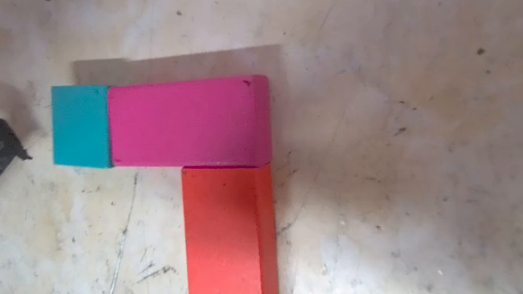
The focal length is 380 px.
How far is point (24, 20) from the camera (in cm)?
18.0
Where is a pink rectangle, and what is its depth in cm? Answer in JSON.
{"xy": [183, 122], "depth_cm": 13.4}
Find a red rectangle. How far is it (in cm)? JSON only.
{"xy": [225, 196], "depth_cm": 13.0}
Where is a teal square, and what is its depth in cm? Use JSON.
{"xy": [81, 103], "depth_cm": 15.0}
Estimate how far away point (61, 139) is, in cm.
15.5
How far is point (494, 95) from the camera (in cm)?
11.3
